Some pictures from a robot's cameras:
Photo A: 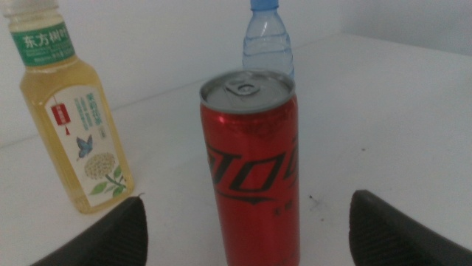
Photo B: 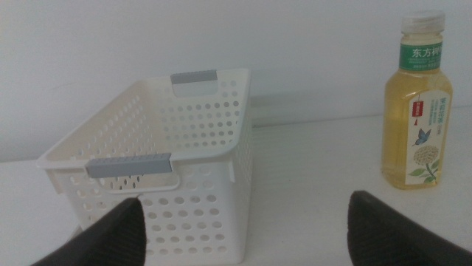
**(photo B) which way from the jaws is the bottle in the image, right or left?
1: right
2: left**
1: right

